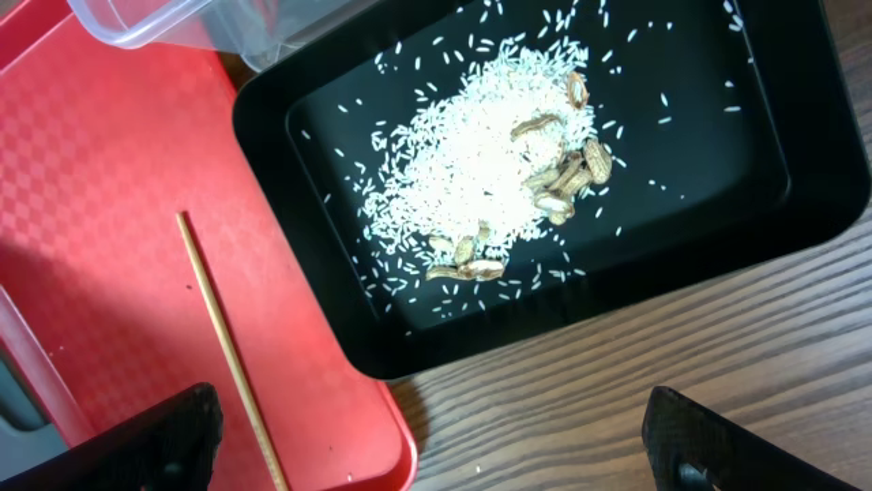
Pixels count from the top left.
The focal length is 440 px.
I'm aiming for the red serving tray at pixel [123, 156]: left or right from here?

left

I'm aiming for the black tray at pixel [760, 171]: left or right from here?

right

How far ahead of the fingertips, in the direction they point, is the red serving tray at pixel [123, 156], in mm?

232 mm

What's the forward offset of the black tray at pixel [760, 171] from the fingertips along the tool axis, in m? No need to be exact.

0.15 m

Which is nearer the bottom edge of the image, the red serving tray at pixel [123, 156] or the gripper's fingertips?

the gripper's fingertips

